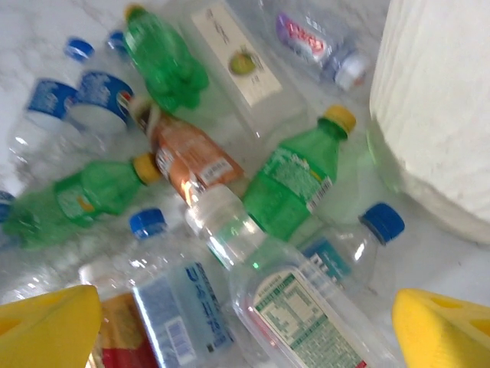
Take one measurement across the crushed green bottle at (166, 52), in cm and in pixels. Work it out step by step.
True span ≈ 5.6 cm
Edge pixels: (140, 72), (184, 40)
Span in the image = √((184 - 140)² + (72 - 40)²) = 54 px
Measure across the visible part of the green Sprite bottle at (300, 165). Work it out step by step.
True span ≈ 5.4 cm
Edge pixels: (277, 148), (329, 187)
Span in the image = √((329 - 277)² + (187 - 148)²) = 65 px
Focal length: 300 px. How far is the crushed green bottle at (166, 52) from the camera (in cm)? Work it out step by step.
Depth = focal length · true span / span in the image = 300 · 5.6 / 54 = 31.1 cm
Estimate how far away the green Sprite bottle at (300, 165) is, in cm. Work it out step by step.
Depth = focal length · true span / span in the image = 300 · 5.4 / 65 = 24.9 cm
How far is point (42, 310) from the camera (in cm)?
7.3
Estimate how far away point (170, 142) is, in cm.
27.8
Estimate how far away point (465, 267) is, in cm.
25.3
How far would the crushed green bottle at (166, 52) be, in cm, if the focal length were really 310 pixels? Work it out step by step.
Depth = focal length · true span / span in the image = 310 · 5.6 / 54 = 32.1 cm
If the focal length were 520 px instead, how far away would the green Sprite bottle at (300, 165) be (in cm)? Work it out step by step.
Depth = focal length · true span / span in the image = 520 · 5.4 / 65 = 43.2 cm
